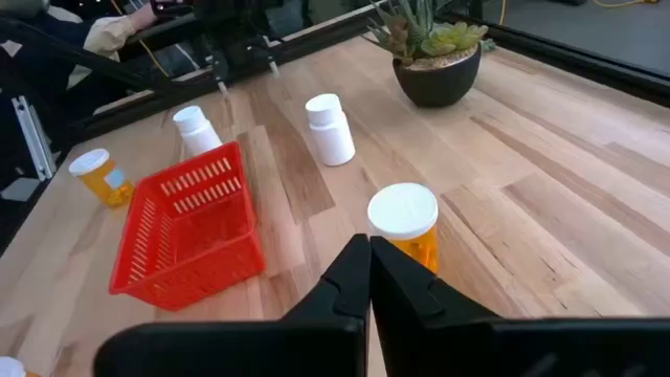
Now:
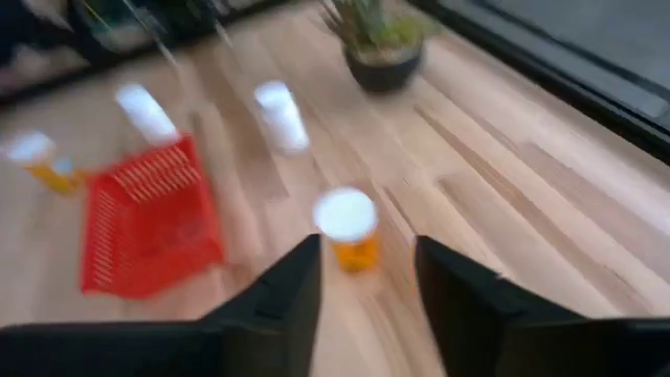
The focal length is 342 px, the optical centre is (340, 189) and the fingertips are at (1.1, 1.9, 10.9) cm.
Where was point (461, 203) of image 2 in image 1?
[535, 209]
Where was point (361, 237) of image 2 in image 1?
[422, 234]
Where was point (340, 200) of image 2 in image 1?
[398, 193]
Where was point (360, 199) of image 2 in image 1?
[421, 192]
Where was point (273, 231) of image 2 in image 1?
[316, 241]
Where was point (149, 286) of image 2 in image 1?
[182, 295]
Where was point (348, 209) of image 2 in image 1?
[407, 203]
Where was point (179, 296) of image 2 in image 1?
[213, 309]
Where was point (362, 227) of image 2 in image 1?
[424, 223]
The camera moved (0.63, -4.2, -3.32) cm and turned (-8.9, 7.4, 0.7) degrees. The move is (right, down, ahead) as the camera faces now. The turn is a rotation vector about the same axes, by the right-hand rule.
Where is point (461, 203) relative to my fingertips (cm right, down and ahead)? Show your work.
Match in image 1: (535, 209)
Lens distortion: small
Corrected for the turn = (535, 209) rotated by (8.9, -7.4, -0.7) degrees = (481, 154)
Shift in y = 154 − 203 = -49 px
Pixels from centre = 154 − 189 = -35 px
Depth = (focal length × move down − pixels from centre × move ahead) ÷ shift = (342 × (-4.2) − (-35) × (-3.32)) ÷ (-49) = (-1436.4 − 116.2) ÷ (-49) = -1552.6 ÷ (-49) = 31.7 cm
Right of the camera = (x − centre x) × depth ÷ focal length = (461 − 340) × 31.7 ÷ 342 = 11.2 cm
Down from the camera = (y − centre y) × depth ÷ focal length = (203 − 189) × 31.7 ÷ 342 = 1.3 cm
From the fingertips = (right, down, depth) − fingertips = (11.2, 1.3, 31.7) − (1.1, 1.9, 10.9) = (10.1, -0.6, 20.8) cm
Between the fingers? no
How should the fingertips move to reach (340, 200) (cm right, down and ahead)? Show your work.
Match in image 1: (398, 193)
Lens distortion: small
Corrected for the turn = (398, 193) rotated by (8.9, -7.4, -0.7) degrees = (353, 139)
Shift in y = 139 − 200 = -61 px
Pixels from centre = 139 − 189 = -50 px
Depth = (focal length × move down − pixels from centre × move ahead) ÷ shift = (342 × (-4.2) − (-50) × (-3.32)) ÷ (-61) = (-1436.4 − 166) ÷ (-61) = -1602.4 ÷ (-61) = 26.3 cm
Right of the camera = (x − centre x) × depth ÷ focal length = (340 − 340) × 26.3 ÷ 342 = 0.0 cm
Down from the camera = (y − centre y) × depth ÷ focal length = (200 − 189) × 26.3 ÷ 342 = 0.8 cm
From the fingertips = (right, down, depth) − fingertips = (0.0, 0.8, 26.3) − (1.1, 1.9, 10.9) = (-1.1, -1.1, 15.4) cm
Between the fingers? no
